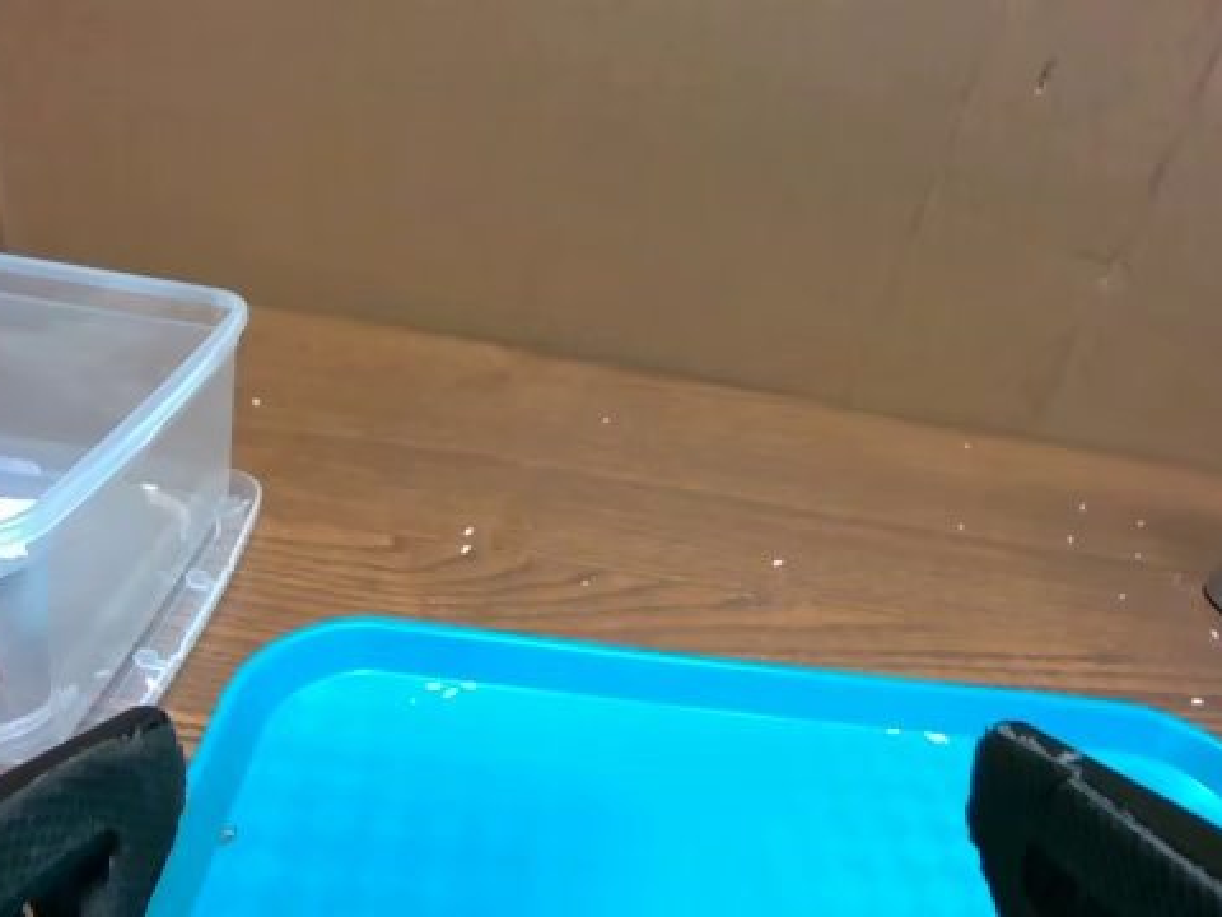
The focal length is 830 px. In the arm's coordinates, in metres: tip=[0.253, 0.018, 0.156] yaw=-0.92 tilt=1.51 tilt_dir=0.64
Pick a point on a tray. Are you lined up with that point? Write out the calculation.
Tray: at (451, 773)
Where the gripper would land if lowered vertically: below the image
Error right in the image ≈ -0.015 m
Error up in the image ≈ 0.129 m
Image right, in the arm's axes = (cos(yaw), sin(yaw)) = (cos(-0.92), sin(-0.92)) = (0.606, -0.796)
Image up, in the arm's axes = (-sin(yaw), cos(yaw)) = (0.796, 0.606)
Move = error right · image right + error up · image up = -0.015 · (0.606, -0.796) + 0.129 · (0.796, 0.606) = (0.094, 0.090) m
New position = tip + move = (0.253, 0.018) + (0.094, 0.090) = (0.347, 0.108) m
Distance to move = √(0.094² + 0.090²) = 0.130 m
Lined up (within 0.02 m)? 0.130 ≥ 0.02, so no
